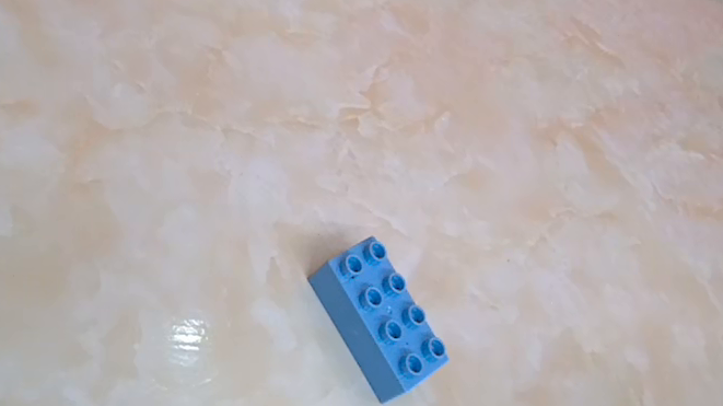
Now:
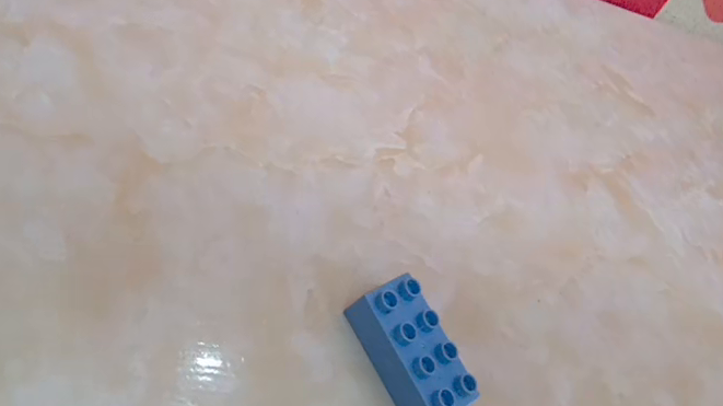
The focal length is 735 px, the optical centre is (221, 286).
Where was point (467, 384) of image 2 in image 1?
[435, 349]
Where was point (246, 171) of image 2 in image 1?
[203, 136]
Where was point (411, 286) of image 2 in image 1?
[377, 250]
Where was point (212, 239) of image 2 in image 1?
[168, 208]
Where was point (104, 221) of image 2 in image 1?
[53, 193]
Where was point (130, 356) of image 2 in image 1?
[84, 333]
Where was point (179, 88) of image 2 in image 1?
[131, 50]
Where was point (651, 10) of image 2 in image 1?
out of view
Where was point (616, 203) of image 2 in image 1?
[586, 157]
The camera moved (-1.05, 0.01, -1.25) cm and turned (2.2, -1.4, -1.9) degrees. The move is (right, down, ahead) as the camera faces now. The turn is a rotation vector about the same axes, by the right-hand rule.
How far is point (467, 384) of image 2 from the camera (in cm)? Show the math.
In image 1: (435, 349)
Lens distortion: small
Without the rotation = (435, 349) rotated by (-2.2, 1.4, 1.9) degrees = (453, 386)
Parallax in x = 453 − 467 = -14 px
Pixels from centre = 453 − 221 = 232 px
Depth = (focal length × move right − pixels from centre × move ahead) ÷ parallax = (735 × (-1.05) − 232 × (-1.25)) ÷ (-14) = (-771.75 − (-290)) ÷ (-14) = -481.75 ÷ (-14) = 34.4 cm
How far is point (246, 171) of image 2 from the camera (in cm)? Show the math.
In image 1: (203, 136)
Lens distortion: small, but non-square pixels can throw off triangulation
Estimated depth ≈ 36.6 cm
